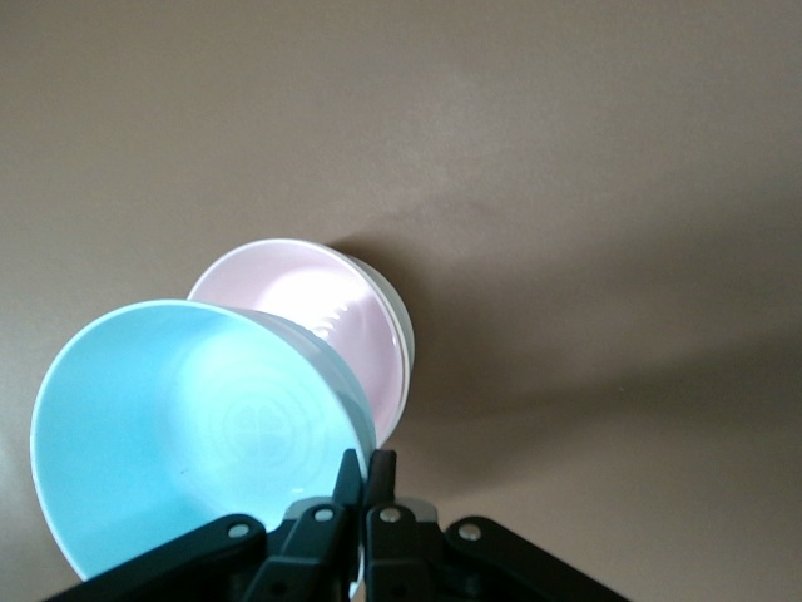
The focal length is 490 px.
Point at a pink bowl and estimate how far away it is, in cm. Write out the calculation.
Pixel: (340, 314)
Edge pixels: (236, 248), (409, 380)
Span in the image = sqrt((409 - 236)^2 + (380 - 248)^2) = 218 px
Physical span: about 10.9 cm
Depth = focal length * physical span / span in the image = 490 * 10.9 / 218 = 24.5 cm
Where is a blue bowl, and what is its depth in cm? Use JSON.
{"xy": [201, 425], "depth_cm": 19.5}
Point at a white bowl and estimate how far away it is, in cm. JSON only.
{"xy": [400, 314], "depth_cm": 24.1}
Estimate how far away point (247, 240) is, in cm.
28.9
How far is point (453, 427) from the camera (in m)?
0.266
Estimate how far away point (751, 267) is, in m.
0.207
